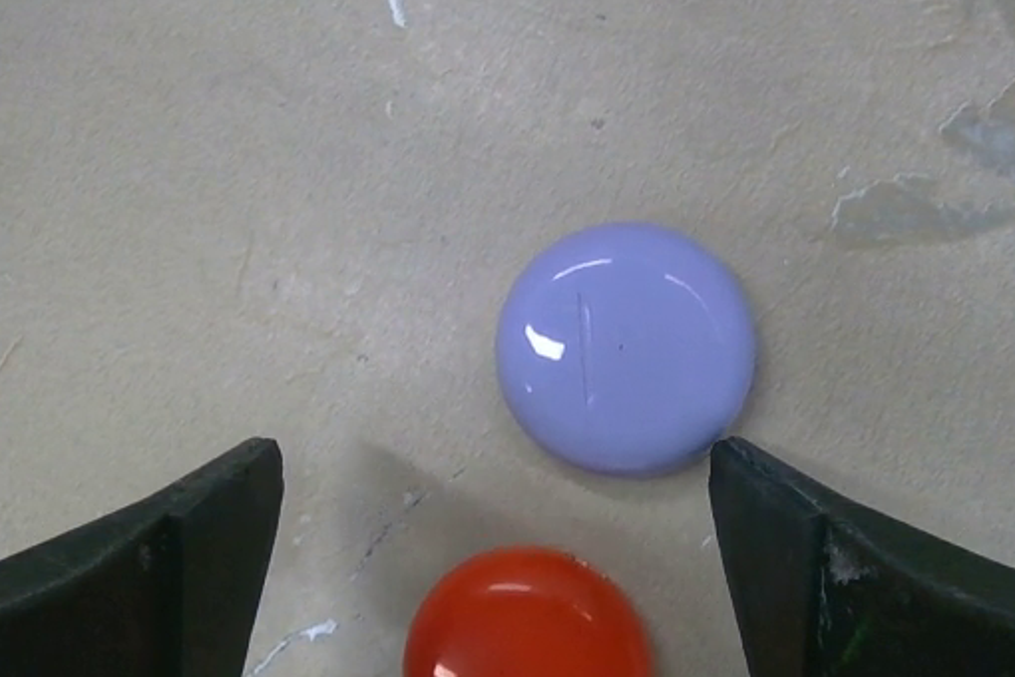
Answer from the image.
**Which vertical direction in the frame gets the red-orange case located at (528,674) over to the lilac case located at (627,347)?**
Up.

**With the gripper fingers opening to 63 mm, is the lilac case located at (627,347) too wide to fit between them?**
Nope.

